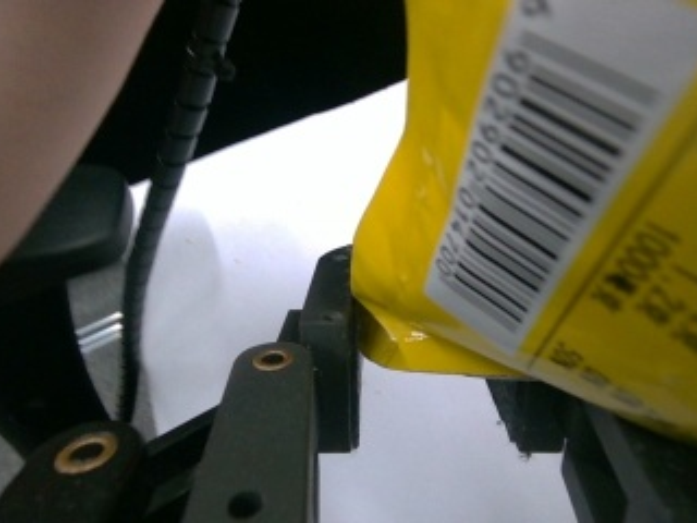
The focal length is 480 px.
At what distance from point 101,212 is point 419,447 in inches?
7.49

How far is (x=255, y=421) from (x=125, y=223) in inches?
8.40

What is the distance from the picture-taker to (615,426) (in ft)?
0.195

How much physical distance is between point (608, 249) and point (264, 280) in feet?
0.839

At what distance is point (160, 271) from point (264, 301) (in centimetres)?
8.4

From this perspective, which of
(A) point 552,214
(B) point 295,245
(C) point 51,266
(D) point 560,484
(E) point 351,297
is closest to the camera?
(A) point 552,214

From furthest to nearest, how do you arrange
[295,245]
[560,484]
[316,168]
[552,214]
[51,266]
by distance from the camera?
[316,168] → [295,245] → [51,266] → [560,484] → [552,214]

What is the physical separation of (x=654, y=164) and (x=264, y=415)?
0.175 ft

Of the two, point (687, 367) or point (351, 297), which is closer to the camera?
point (687, 367)

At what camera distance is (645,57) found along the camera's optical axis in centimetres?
3.7

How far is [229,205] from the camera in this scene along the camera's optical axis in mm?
349

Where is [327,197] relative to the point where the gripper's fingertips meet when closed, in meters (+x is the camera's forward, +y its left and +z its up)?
(0.221, 0.031, 0.051)

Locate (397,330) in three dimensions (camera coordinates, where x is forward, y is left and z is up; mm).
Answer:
(84, -9, -12)

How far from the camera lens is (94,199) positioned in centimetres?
25.2

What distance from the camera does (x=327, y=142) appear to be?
0.381m

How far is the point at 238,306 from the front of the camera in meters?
0.280

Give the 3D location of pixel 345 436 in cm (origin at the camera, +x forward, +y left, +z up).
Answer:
(8.7, 0.0, -3.2)

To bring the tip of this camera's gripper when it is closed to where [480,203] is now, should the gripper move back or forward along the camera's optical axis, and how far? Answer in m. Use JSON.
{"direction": "back", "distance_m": 0.056}

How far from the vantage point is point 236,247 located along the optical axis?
317 millimetres

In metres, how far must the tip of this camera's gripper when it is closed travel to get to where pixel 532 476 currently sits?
0.120

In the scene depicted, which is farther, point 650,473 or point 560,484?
point 560,484

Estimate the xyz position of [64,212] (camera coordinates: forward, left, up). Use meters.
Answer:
(0.246, 0.141, 0.024)

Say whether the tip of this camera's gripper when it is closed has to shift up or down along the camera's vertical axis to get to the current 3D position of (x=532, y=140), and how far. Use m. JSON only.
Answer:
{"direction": "up", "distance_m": 0.019}

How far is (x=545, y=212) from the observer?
49 mm

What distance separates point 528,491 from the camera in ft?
0.586

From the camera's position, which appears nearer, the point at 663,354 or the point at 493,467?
the point at 663,354
